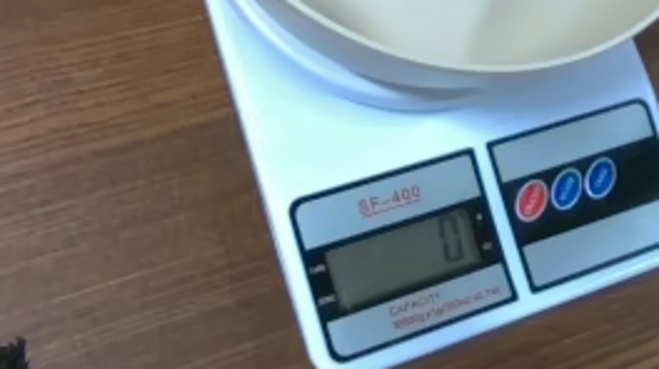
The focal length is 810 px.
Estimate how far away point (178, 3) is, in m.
0.300
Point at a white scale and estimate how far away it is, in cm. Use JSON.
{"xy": [465, 213], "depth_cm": 28.2}
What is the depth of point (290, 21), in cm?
22.1
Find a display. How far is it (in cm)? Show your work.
Pixel: (410, 258)
Opposite edges: (334, 282), (472, 236)
Size in pixels = √((472 - 334)² + (282 - 236)²) = 145 px
True size ≈ 4.9 cm
Depth = focal length × true size / size in pixels = 810 × 4.9 / 145 = 27.4 cm
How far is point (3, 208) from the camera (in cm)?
26.6
